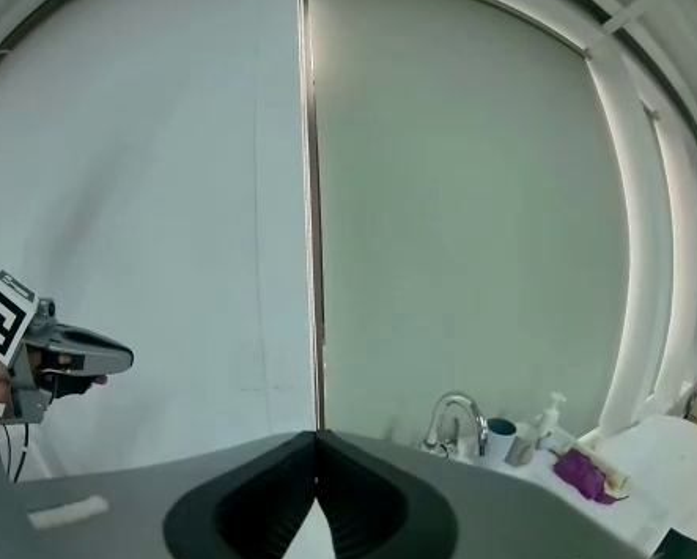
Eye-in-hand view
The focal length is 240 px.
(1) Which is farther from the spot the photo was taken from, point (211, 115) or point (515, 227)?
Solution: Point (515, 227).
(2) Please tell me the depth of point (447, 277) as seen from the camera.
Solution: Approx. 60.4 centimetres.
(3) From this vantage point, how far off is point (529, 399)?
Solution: Approx. 67.1 centimetres.
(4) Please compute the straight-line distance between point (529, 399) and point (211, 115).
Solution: Approx. 121.3 centimetres.
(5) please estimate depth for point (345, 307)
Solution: Approx. 56.5 centimetres.
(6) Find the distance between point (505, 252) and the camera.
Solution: Approx. 63.3 centimetres.
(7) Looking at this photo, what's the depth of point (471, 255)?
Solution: Approx. 61.4 centimetres.
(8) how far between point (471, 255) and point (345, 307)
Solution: Approx. 36.2 centimetres.
